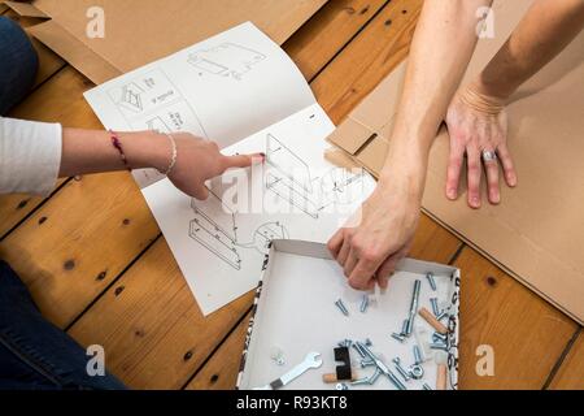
### Find the distance between the bolt at pixel 413,308 and the camera. [millimetres]
920 millimeters.

### Which is at a greater distance from the camera, the assembly instruction booklet or the open-end wrench at pixel 295,372?
The assembly instruction booklet.

### How distant is the spot at 556,105 from the assembly instruction booklet at pixel 236,121 in millimetres?
450 millimeters.

